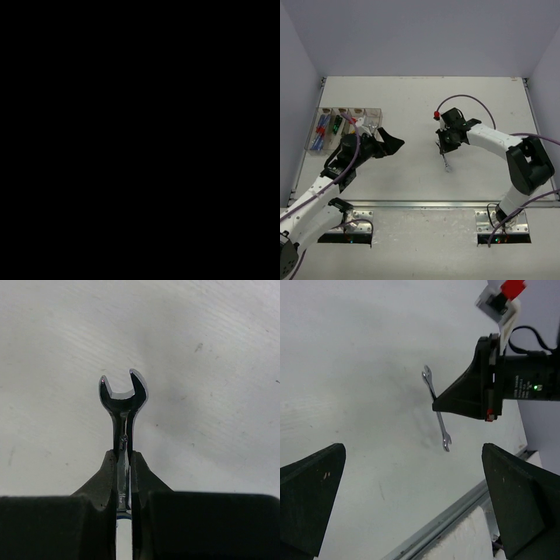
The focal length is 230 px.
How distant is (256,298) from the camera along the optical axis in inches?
6.04

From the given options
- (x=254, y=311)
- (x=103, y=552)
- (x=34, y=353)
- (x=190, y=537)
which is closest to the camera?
(x=190, y=537)

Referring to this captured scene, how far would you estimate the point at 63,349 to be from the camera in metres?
0.186

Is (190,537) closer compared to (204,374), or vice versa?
(190,537)

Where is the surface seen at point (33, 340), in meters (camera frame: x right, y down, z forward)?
(-0.090, -0.067, 0.187)

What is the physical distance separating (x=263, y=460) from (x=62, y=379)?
0.183 meters

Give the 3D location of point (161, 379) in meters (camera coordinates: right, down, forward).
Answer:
(0.017, -0.032, 0.183)

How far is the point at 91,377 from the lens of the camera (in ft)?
0.627

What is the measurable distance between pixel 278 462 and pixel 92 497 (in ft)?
0.580

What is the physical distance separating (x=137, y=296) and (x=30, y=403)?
134 millimetres

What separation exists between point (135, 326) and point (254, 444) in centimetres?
13.4

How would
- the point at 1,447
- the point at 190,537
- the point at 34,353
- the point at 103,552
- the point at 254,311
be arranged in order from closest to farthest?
the point at 190,537 → the point at 103,552 → the point at 254,311 → the point at 34,353 → the point at 1,447

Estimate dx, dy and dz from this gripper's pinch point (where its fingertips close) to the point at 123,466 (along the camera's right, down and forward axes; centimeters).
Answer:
(0.1, 0.2, -2.0)

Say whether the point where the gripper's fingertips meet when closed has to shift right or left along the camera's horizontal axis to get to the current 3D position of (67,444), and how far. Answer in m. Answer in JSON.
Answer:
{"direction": "left", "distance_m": 0.060}

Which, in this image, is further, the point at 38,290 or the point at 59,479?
the point at 59,479

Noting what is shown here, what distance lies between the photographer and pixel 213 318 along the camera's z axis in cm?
16.1

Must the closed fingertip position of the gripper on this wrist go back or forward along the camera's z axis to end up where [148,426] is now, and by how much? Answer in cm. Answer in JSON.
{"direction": "forward", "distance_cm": 5.2}

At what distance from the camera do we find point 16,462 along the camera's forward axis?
0.794ft

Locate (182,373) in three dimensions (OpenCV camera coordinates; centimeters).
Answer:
(3.2, -3.6, 17.9)

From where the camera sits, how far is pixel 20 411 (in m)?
0.216

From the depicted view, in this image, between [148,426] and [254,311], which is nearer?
[254,311]

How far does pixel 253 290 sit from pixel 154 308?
64 millimetres

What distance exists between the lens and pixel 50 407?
8.24 inches

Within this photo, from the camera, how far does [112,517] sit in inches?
2.75

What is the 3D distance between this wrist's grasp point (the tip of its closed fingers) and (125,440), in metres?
0.023

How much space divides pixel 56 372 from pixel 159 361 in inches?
3.48

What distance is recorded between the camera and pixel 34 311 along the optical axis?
0.582ft
